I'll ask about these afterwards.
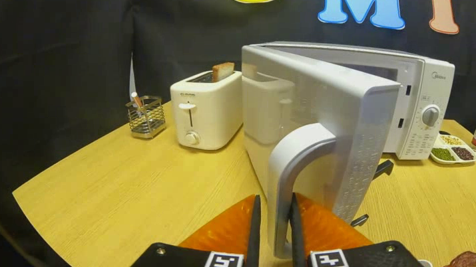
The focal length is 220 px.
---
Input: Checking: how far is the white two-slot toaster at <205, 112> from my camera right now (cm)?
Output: 44
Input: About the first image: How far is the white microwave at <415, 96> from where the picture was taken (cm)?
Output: 28
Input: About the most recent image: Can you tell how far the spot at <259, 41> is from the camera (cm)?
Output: 75
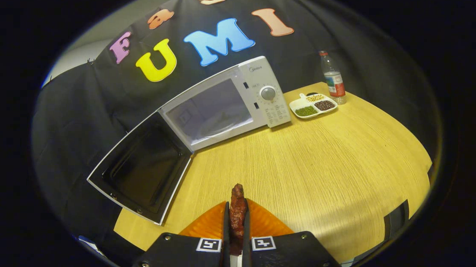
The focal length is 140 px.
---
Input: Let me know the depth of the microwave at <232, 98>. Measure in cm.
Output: 40
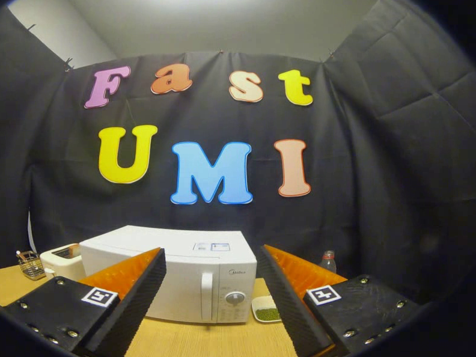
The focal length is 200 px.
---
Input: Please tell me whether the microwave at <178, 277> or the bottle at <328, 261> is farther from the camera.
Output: bottle
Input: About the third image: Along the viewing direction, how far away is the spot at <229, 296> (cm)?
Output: 33
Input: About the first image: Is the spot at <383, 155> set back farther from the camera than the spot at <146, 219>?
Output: Yes.
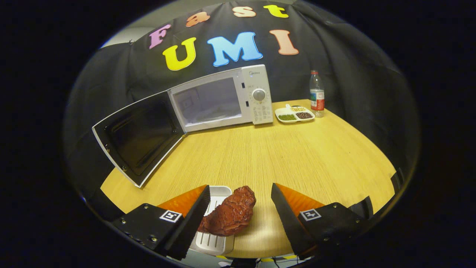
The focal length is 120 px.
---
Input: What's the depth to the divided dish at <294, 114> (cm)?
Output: 46
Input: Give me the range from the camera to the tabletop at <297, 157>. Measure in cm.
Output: 28
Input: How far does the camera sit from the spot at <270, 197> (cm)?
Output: 20
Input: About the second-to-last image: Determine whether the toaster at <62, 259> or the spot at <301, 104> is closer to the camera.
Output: toaster at <62, 259>
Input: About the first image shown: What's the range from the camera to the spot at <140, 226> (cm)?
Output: 29
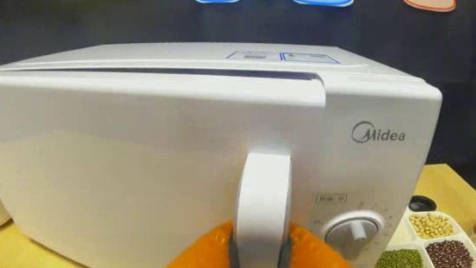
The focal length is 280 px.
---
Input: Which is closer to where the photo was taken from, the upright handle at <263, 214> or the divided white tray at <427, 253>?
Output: upright handle
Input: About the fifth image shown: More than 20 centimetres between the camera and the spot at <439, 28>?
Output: Yes.
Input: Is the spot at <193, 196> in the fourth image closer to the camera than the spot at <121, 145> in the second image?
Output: Yes.
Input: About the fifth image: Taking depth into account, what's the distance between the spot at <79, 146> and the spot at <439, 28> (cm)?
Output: 68
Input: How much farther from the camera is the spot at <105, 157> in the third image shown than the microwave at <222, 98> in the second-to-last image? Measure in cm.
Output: 35
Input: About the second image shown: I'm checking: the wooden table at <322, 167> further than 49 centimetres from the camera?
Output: No.
